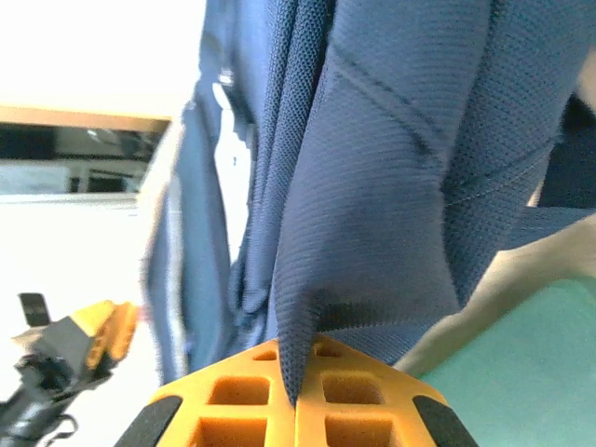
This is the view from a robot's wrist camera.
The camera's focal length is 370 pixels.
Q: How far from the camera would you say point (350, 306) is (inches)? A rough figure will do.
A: 3 in
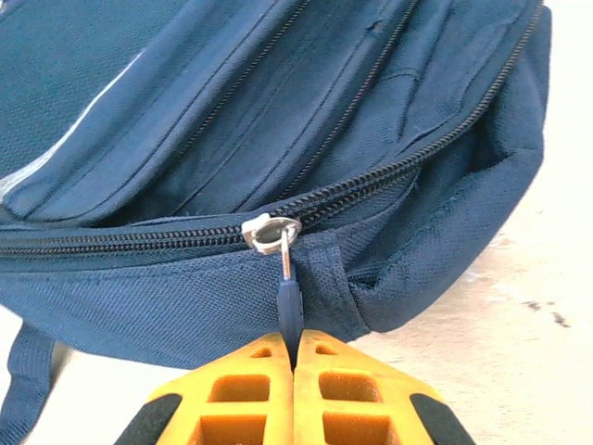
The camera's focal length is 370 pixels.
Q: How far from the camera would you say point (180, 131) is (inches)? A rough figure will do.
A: 5 in
